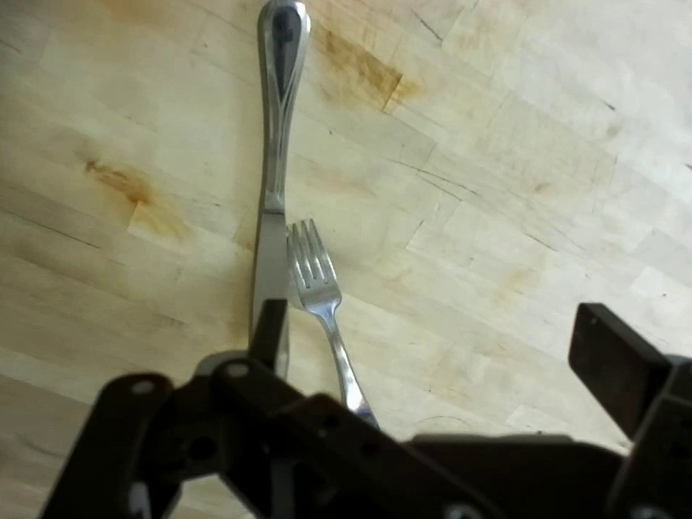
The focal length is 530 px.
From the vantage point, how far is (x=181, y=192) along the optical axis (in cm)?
32.0

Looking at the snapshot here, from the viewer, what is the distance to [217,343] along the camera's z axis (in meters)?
0.369

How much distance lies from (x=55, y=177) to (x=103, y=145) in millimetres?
36

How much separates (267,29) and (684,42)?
242 millimetres

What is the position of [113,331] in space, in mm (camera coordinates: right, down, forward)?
(-159, 50, 356)

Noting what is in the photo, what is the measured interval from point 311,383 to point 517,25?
0.272m

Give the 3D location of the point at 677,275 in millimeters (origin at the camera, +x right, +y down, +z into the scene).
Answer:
(236, 12, 386)

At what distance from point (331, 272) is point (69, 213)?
0.166 m

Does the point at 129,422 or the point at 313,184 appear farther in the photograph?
the point at 313,184

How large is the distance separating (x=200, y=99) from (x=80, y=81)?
0.065m

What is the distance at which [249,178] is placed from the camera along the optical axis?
32.1cm

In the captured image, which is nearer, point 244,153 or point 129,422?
point 129,422

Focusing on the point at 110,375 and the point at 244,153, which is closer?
the point at 244,153

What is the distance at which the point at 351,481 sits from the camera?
78 millimetres

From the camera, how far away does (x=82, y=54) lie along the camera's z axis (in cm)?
28.1

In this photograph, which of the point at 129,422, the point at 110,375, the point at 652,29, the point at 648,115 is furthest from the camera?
the point at 110,375

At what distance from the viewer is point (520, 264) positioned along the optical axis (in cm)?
36.9

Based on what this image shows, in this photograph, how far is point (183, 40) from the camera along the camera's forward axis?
0.284m

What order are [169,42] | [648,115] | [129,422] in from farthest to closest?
1. [648,115]
2. [169,42]
3. [129,422]

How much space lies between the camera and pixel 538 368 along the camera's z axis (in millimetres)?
409

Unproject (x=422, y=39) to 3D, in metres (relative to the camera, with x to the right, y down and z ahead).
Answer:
(0.042, -0.124, 0.298)

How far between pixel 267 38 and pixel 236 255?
5.26 inches

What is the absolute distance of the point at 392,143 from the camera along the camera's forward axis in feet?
1.056
